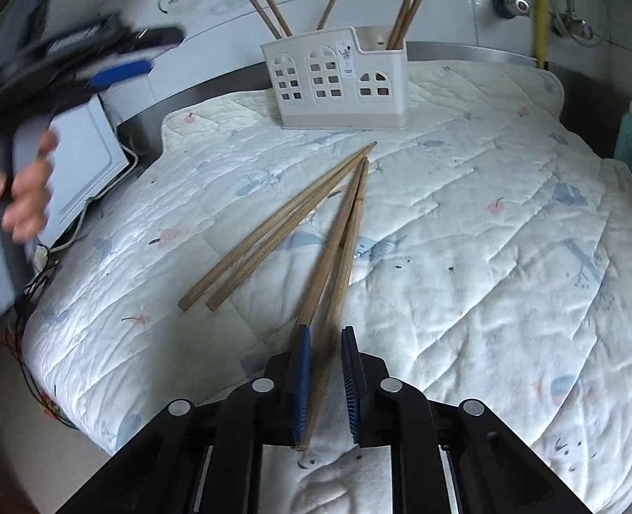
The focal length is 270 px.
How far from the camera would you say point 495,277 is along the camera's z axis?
0.134 metres

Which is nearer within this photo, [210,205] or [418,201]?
[418,201]

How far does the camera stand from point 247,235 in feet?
0.679

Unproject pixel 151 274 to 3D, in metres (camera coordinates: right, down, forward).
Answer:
(-0.142, 0.014, 0.205)

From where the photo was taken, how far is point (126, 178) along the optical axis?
52.0cm

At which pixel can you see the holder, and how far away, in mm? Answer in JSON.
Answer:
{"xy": [338, 80], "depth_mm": 291}

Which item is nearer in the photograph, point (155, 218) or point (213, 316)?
point (213, 316)

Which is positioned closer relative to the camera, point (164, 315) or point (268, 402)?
point (268, 402)

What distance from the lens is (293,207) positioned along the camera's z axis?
22.0cm

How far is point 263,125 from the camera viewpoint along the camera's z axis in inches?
16.91

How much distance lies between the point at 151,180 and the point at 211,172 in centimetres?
15.9

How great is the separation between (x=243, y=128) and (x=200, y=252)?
32.9 cm

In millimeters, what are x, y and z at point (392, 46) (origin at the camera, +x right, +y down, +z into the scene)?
(90, -254, 246)

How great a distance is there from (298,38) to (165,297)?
13.03 inches

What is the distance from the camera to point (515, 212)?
0.167 m

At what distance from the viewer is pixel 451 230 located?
0.168 m

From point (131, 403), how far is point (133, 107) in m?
0.676

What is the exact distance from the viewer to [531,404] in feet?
0.266
